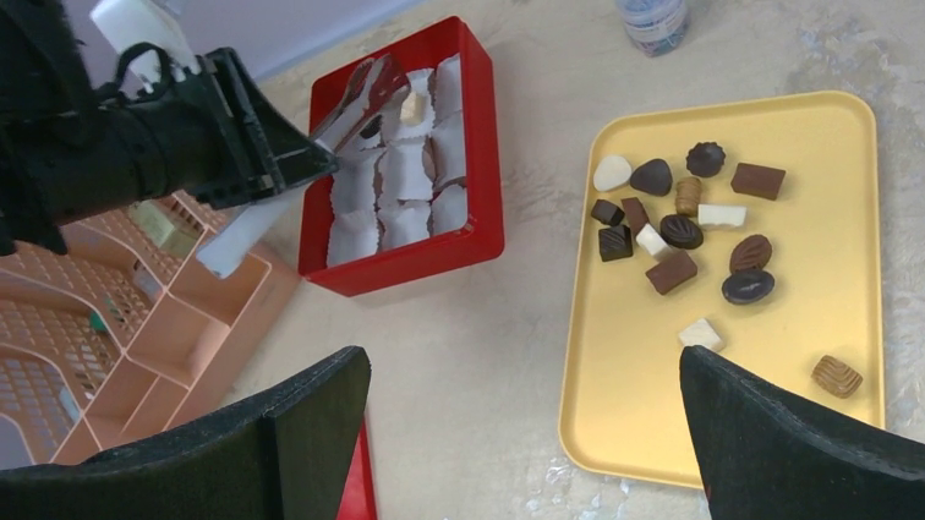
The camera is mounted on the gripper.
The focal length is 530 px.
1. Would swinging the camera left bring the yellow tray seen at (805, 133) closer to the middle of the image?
no
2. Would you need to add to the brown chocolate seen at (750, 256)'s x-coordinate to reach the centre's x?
no
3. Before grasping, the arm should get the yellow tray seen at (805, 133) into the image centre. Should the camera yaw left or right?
right
